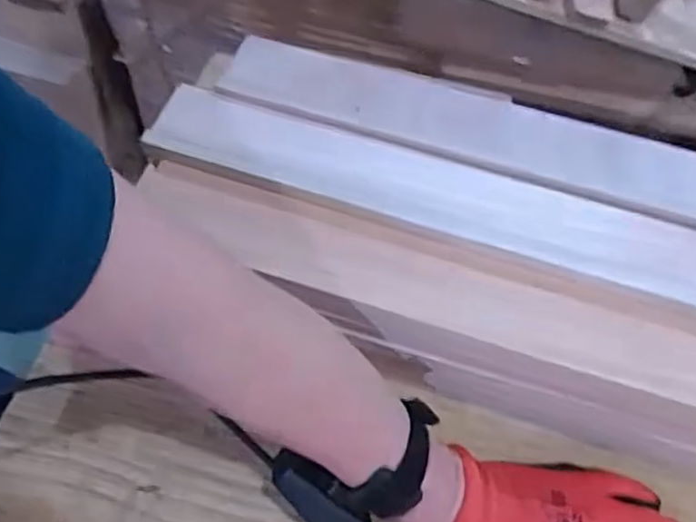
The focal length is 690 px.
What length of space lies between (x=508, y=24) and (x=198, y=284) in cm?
79.0

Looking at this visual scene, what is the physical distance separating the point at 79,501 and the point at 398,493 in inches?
8.46

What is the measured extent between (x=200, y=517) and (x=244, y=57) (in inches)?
12.65

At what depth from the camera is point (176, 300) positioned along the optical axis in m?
0.293

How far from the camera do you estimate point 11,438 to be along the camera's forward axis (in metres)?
0.472

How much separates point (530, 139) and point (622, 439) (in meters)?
0.215

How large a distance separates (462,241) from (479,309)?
46mm

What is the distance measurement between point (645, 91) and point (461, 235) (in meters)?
0.697

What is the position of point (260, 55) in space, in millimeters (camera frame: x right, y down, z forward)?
(-64, -151, 508)

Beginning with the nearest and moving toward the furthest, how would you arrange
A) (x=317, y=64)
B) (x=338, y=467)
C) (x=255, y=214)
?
(x=338, y=467) → (x=255, y=214) → (x=317, y=64)

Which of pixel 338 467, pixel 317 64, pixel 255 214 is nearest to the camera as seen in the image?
pixel 338 467

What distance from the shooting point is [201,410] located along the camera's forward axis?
488mm

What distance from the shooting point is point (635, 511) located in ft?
1.422

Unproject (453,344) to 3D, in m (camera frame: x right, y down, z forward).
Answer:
(0.066, 0.052, 0.432)

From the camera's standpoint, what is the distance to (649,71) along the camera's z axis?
0.952m

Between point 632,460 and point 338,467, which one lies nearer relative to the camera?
point 338,467

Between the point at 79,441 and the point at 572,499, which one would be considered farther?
the point at 79,441

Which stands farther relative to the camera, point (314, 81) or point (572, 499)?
point (314, 81)

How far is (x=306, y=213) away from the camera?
1.510 feet

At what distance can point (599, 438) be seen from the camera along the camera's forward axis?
0.478m

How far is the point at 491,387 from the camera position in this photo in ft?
1.515

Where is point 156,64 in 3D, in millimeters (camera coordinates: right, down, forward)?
(-324, -332, 1173)

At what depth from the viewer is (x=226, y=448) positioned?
0.476 m
